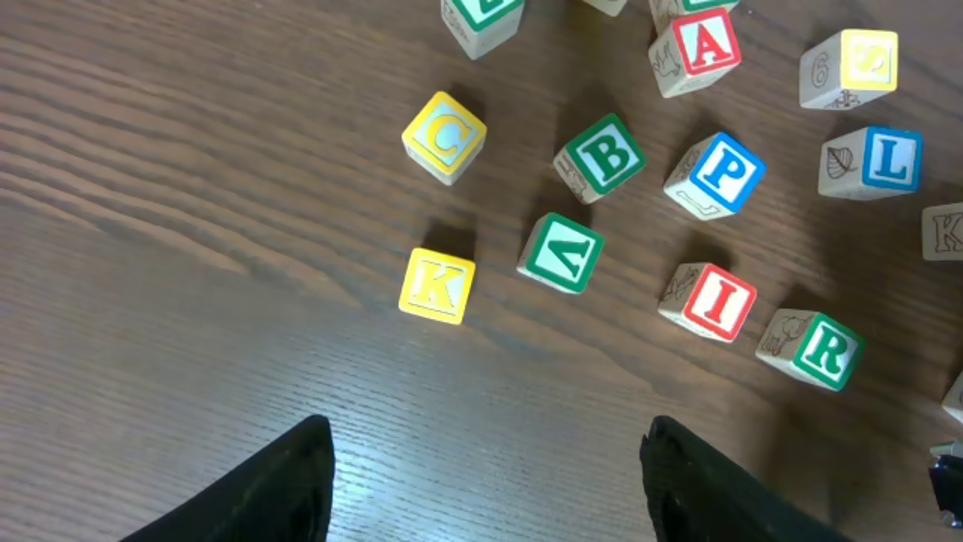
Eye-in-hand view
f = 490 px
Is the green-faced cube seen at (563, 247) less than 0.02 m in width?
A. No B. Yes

A

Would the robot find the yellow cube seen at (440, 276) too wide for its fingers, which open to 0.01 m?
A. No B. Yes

B

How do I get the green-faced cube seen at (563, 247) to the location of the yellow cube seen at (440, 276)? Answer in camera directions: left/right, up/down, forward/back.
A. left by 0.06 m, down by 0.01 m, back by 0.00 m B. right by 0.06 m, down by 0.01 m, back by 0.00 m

A

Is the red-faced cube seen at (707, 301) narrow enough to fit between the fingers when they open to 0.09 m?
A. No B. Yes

B

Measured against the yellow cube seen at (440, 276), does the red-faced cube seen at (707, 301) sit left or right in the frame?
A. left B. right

B

